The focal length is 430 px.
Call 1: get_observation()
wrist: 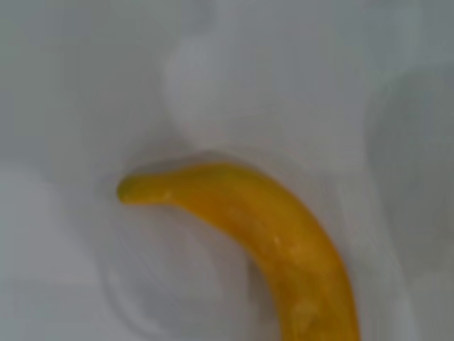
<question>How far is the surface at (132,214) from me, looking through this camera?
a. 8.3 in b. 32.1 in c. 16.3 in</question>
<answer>a. 8.3 in</answer>
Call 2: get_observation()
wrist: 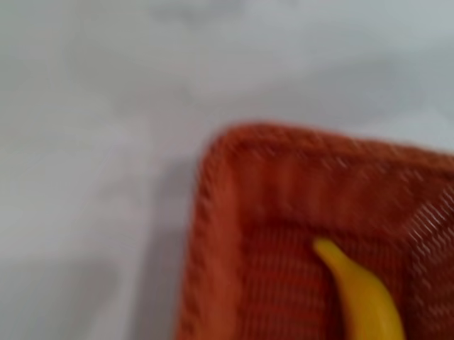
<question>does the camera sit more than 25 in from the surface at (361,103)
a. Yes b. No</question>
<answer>b. No</answer>
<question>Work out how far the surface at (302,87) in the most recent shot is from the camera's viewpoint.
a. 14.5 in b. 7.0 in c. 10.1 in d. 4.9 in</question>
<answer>a. 14.5 in</answer>
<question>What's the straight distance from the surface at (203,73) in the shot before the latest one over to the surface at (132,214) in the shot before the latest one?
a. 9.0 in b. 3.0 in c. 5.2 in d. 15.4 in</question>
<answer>b. 3.0 in</answer>
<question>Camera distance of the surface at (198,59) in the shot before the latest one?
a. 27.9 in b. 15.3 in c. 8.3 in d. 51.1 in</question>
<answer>c. 8.3 in</answer>
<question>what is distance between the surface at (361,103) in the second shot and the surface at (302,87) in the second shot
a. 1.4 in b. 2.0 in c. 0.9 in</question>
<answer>b. 2.0 in</answer>
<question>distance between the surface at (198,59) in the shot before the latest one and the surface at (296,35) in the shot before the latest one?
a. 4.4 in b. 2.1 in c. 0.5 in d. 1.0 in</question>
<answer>b. 2.1 in</answer>
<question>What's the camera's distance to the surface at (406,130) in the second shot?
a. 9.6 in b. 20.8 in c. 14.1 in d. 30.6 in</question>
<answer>c. 14.1 in</answer>
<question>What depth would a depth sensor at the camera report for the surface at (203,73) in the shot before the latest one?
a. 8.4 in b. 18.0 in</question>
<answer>a. 8.4 in</answer>
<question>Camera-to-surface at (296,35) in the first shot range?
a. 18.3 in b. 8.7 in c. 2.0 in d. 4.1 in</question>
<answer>b. 8.7 in</answer>
